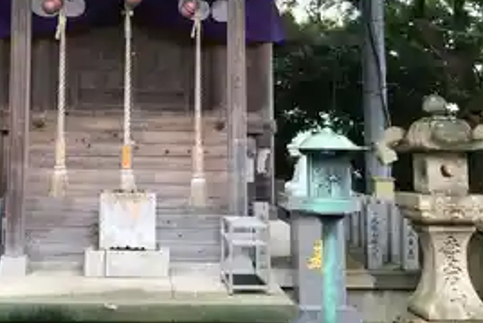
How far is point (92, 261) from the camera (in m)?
7.367
